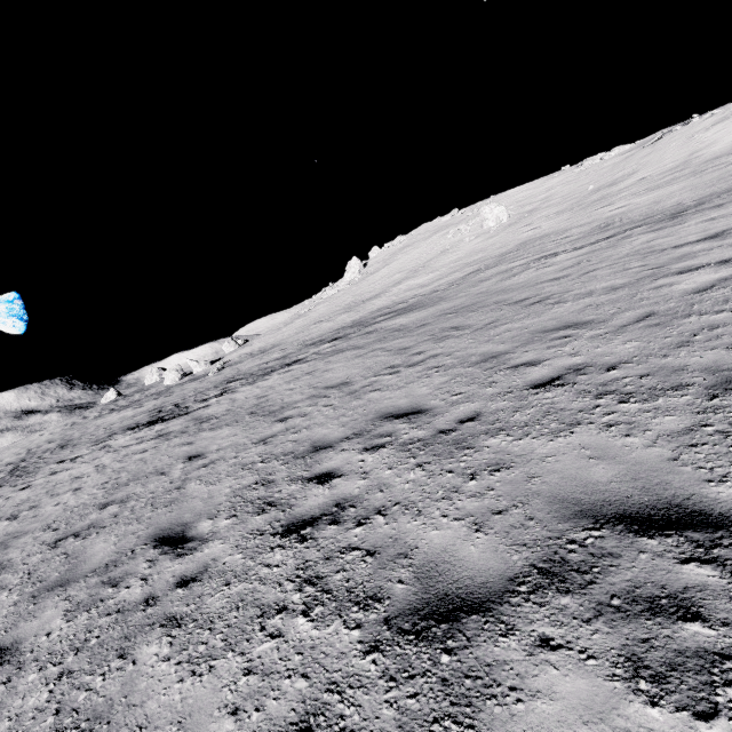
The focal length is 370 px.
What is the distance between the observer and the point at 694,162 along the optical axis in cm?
2478

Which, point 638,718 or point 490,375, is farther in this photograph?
point 490,375

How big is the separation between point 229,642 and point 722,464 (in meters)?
4.33

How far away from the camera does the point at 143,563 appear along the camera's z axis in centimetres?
494

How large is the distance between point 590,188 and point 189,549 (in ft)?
133

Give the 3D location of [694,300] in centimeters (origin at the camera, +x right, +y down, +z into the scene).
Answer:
(586, -117, 652)

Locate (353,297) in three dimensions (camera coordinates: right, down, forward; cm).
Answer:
(-141, -799, 4297)

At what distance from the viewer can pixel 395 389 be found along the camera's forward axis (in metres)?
8.12

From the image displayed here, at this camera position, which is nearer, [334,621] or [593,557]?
[593,557]

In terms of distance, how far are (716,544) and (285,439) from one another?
260 inches

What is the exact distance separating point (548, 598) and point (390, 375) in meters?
7.02

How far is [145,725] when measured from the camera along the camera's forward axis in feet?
8.68

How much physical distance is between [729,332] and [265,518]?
6745mm

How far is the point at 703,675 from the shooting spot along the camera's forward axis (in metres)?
1.81

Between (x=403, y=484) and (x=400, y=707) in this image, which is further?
(x=403, y=484)

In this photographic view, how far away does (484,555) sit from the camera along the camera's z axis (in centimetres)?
299

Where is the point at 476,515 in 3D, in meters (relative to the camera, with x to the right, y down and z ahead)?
(1.04, 1.41, 3.46)

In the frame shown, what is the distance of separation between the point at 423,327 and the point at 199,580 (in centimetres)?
1111

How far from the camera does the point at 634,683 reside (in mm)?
1874

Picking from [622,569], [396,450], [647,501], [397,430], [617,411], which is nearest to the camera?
[622,569]

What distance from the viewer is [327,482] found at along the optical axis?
17.0ft

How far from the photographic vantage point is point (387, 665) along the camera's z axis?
2.43 meters

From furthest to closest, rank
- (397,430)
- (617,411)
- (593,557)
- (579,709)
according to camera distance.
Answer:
(397,430), (617,411), (593,557), (579,709)
